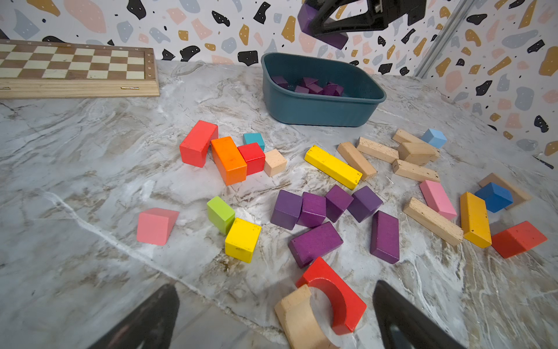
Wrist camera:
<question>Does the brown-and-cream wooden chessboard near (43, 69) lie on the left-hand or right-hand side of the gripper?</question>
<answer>In this image, the brown-and-cream wooden chessboard near (43, 69) sits on the gripper's left.</answer>
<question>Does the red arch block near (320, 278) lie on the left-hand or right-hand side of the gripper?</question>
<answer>In this image, the red arch block near (320, 278) sits on the gripper's right.</answer>
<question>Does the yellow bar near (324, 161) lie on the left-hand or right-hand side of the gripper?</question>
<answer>In this image, the yellow bar near (324, 161) sits on the gripper's right.</answer>
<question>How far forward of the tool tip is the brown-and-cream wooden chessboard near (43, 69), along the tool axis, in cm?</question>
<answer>The axial distance from the jaws to the brown-and-cream wooden chessboard near (43, 69) is 26.7 centimetres.</answer>
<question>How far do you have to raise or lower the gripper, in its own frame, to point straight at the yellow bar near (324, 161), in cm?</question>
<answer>The up/down move of the end effector in its own frame that lines it up with the yellow bar near (324, 161) is 2.6 centimetres down.</answer>
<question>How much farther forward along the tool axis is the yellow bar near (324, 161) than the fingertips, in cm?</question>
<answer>Counting only the direction the gripper points, the yellow bar near (324, 161) is ahead of the jaw tips by 22.7 centimetres.</answer>
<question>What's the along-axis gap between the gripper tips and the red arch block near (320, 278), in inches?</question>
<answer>The axial distance from the jaws to the red arch block near (320, 278) is 2.5 inches.</answer>
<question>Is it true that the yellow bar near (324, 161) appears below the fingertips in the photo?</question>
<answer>No.</answer>
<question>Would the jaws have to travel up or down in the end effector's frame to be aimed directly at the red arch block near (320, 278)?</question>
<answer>In the tool frame, pointing straight at the red arch block near (320, 278) requires the gripper to move down.</answer>
